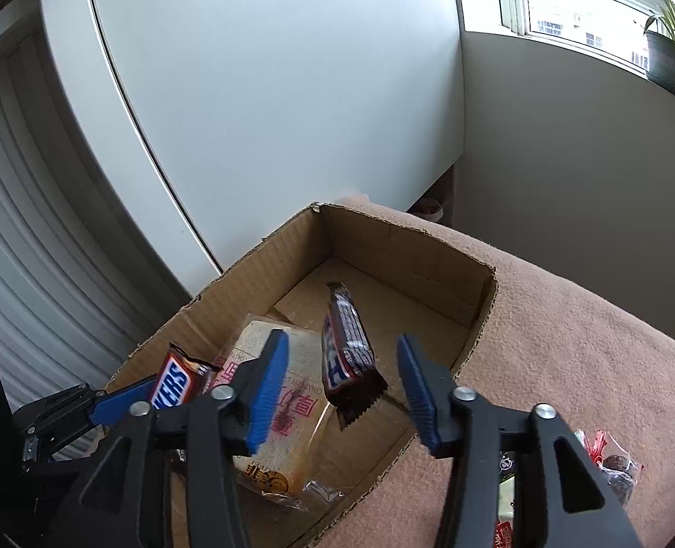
Of the open cardboard box at <409, 246> and pixel <217, 219>, the one farther from the camera is pixel <217, 219>.
Looking through the camera, pixel <249, 394> is about 7.7 cm away.
Pixel <454, 213> lies at roughly 77.1 cm from the camera.
From where the picture was taken, pixel <476, 301> is about 17.9 cm away.
The range from the camera to pixel <363, 50> is 27.6 cm.
Comparing pixel <520, 171> with pixel <387, 285>, the nearer to the camera is pixel <387, 285>.
The distance separating pixel <520, 171> and the open cardboard box at <409, 246> is roughly 54.7 cm.
